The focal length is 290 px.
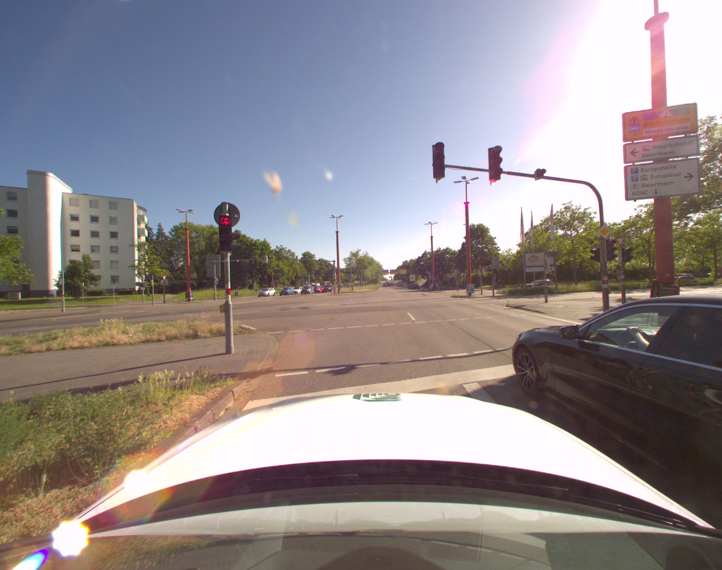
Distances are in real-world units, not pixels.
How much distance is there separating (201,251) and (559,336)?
283ft

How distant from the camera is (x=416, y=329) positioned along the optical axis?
32.3ft

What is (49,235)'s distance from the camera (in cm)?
5043

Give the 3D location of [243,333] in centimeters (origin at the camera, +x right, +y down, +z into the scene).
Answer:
(-387, 158, 998)

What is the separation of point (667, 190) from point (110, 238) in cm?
7503

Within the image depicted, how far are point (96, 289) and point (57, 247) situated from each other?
9.55 metres

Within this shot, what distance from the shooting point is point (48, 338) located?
8680 millimetres

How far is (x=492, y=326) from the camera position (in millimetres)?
10124

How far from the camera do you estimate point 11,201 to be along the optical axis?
51.4 meters

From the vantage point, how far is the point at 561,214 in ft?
118

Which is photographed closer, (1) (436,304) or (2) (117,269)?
(1) (436,304)

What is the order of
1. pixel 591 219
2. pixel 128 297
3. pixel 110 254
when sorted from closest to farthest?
pixel 591 219
pixel 128 297
pixel 110 254

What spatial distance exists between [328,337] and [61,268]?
6795cm

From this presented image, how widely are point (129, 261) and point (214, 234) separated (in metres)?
24.2

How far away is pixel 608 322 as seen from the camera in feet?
8.81

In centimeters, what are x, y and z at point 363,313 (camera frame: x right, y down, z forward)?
(19, 146, 1520)

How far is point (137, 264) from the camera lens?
166 feet

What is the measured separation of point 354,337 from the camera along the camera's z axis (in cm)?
888

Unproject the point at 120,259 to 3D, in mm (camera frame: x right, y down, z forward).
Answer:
(-45709, -4793, 57870)

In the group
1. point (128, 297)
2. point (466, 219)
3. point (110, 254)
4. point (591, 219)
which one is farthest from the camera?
point (110, 254)

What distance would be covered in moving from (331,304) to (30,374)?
16803 millimetres

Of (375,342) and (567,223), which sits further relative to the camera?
(567,223)
